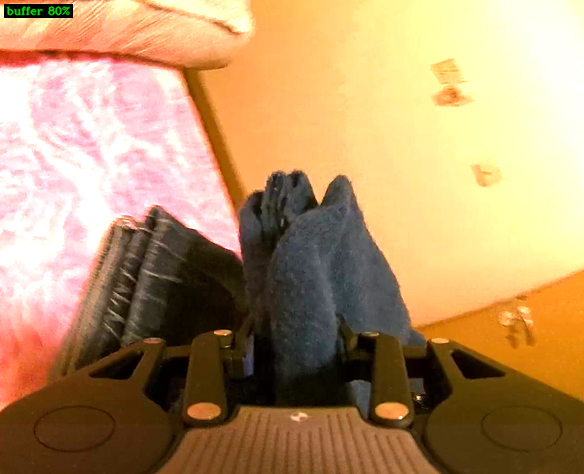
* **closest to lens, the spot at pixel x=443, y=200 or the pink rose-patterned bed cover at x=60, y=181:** the pink rose-patterned bed cover at x=60, y=181
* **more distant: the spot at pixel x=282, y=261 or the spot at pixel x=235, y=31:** the spot at pixel x=235, y=31
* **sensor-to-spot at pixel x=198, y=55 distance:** 422 millimeters
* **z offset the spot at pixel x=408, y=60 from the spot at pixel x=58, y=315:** 754 millimeters
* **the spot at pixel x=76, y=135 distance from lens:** 265 millimeters
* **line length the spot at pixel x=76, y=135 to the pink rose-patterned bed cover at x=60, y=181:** 58 millimeters
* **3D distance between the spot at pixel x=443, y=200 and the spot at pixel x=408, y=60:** 524 millimeters
